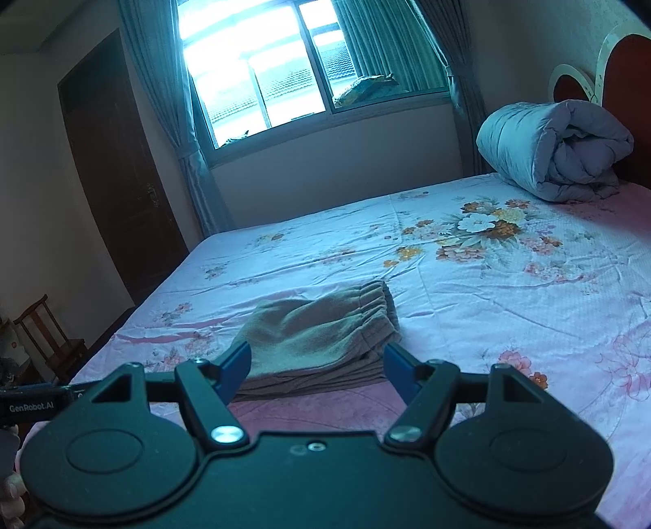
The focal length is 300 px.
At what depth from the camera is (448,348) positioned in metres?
0.41

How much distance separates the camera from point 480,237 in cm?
67.4

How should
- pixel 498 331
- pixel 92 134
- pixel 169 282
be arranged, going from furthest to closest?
pixel 92 134
pixel 169 282
pixel 498 331

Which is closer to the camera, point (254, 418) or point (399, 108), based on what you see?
point (254, 418)

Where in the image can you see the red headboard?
[627, 81]

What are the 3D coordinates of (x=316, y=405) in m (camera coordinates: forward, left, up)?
(0.390, 0.003, -0.177)

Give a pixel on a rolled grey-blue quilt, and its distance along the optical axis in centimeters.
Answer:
(553, 151), 61.4 centimeters

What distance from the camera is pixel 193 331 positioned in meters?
0.69

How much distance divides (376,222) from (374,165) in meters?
0.80

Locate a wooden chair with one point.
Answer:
(49, 338)

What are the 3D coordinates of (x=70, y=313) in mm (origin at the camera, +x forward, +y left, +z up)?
(1674, 1838, -274)

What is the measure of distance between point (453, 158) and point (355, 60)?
175.9 centimetres

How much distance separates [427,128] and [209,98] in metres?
1.39

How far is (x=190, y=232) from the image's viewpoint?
76.03 inches

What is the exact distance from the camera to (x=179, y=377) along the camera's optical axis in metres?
0.08

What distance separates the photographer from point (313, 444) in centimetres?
5.5

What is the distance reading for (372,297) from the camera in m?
0.48

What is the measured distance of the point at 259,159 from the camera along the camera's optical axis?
1675mm

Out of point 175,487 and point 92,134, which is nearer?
point 175,487

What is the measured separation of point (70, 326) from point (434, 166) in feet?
8.82
